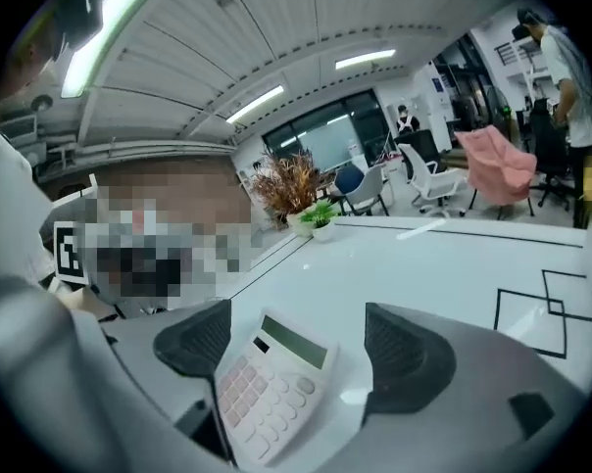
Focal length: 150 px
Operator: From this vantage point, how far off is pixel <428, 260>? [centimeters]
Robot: Pixel <428, 260> sits about 17.4 centimeters away.
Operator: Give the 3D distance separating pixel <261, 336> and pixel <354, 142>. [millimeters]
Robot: The distance is about 4235 millimeters.
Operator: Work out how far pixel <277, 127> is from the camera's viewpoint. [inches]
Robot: Roughly 143.9 inches from the viewpoint.
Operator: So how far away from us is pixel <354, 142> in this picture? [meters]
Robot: Roughly 3.223 meters.
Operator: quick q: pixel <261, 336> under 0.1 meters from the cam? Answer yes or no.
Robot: No
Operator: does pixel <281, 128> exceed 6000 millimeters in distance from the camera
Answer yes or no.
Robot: No
